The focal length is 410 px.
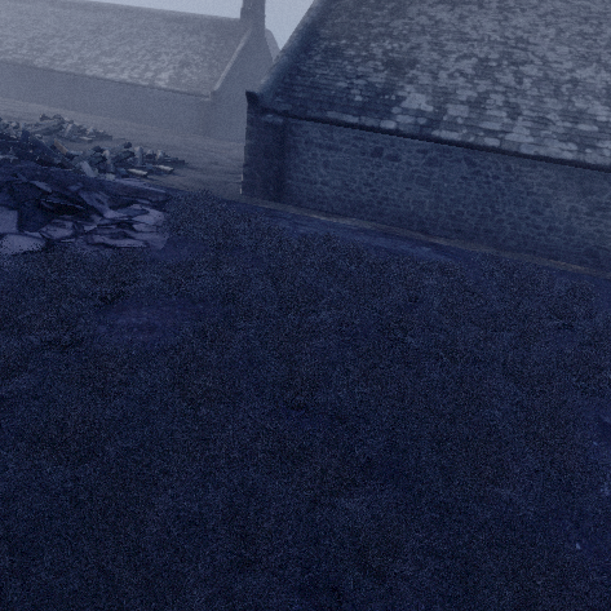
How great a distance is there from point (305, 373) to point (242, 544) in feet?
6.56

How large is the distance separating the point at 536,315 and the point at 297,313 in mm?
4012

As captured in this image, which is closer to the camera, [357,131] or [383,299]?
[383,299]

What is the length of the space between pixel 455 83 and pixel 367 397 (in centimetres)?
1191

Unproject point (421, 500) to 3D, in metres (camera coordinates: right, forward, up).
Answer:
(0.97, 3.47, -1.60)

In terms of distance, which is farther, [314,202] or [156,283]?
[314,202]

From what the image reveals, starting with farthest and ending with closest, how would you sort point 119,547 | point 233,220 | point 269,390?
1. point 233,220
2. point 269,390
3. point 119,547

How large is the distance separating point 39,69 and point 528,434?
43.2m

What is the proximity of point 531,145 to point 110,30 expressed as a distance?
38173 millimetres

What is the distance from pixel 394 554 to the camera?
2.86 meters

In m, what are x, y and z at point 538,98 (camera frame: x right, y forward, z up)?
(7.03, 11.51, 6.25)

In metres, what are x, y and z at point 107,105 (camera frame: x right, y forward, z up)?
(-15.62, 33.21, 16.02)

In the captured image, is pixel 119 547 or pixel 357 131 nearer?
pixel 119 547

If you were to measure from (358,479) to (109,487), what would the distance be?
186 cm

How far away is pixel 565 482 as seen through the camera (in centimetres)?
375

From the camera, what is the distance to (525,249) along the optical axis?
12.0 m

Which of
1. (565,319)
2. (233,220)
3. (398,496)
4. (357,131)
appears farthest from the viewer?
(357,131)

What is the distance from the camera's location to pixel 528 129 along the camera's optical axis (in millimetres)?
11113

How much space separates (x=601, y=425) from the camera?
4900 mm

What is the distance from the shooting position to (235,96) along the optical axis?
32.2 metres

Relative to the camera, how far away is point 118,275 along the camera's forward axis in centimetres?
604

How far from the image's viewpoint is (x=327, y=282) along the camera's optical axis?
733 centimetres

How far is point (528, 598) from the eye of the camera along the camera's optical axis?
2729 millimetres
